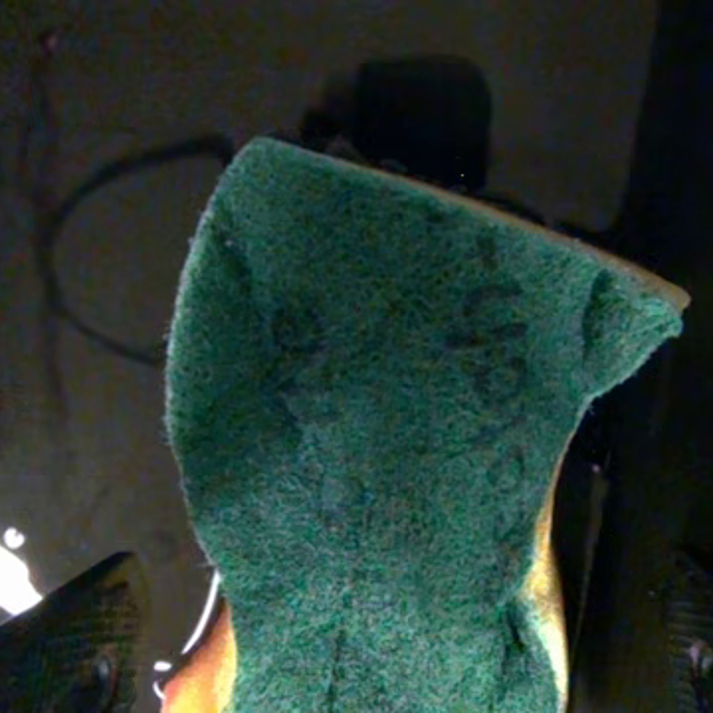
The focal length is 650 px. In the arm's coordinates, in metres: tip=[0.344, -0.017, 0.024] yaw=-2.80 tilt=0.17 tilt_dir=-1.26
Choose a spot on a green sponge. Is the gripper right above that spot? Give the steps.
Green sponge: pixel (387, 436)
Going straight down, the gripper lands at: (404, 579)
Error right in the image ≈ -0.003 m
Error up in the image ≈ 0.021 m
Image right, in the arm's axes = (cos(yaw), sin(yaw)) = (cos(-2.80), sin(-2.80)) = (-0.942, -0.335)
Image up, in the arm's axes = (-sin(yaw), cos(yaw)) = (0.335, -0.942)
Move = error right × image right + error up × image up = -0.003 × (-0.942, -0.335) + 0.021 × (0.335, -0.942) = (0.010, -0.019) m
Target = tip + move = (0.344, -0.017) + (0.010, -0.019) = (0.354, -0.036) m
Length of the move = √(0.010² + (-0.019)²) = 0.021 m
Lined up (within 0.02 m)? 0.021 ≥ 0.02, so no
